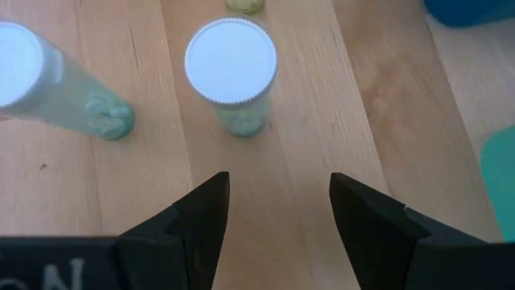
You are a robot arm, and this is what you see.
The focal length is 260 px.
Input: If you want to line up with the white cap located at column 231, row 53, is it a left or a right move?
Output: Left
